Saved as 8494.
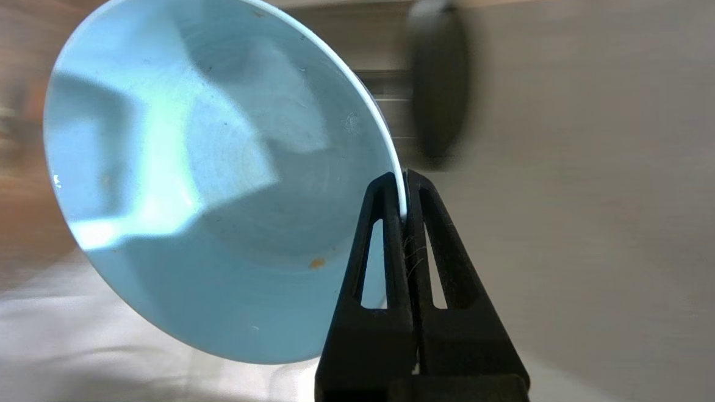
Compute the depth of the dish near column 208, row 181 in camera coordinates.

~0.174 metres.

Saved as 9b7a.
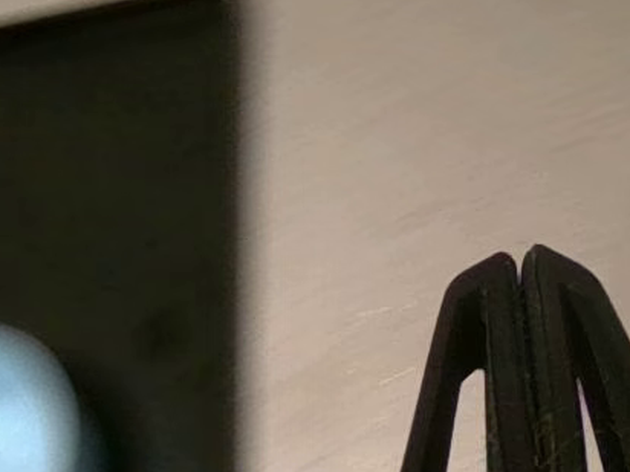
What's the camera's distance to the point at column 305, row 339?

~0.425 metres.

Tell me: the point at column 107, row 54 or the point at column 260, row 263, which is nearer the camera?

The point at column 260, row 263.

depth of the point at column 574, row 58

~0.456 metres.

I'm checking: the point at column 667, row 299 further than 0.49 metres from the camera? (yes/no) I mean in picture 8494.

No.

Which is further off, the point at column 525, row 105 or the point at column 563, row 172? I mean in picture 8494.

The point at column 525, row 105.

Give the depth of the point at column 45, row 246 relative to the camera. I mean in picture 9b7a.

~0.483 metres.

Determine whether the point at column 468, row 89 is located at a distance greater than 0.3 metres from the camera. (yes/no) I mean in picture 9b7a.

Yes.

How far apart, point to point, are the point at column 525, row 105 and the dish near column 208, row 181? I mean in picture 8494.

~0.488 metres.

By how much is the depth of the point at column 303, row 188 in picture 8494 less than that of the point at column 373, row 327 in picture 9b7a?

0.247 metres.

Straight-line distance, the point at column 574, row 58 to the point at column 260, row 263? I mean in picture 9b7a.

~0.174 metres.

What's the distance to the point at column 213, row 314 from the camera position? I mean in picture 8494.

~0.163 metres.

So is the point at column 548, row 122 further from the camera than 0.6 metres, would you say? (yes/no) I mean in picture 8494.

No.

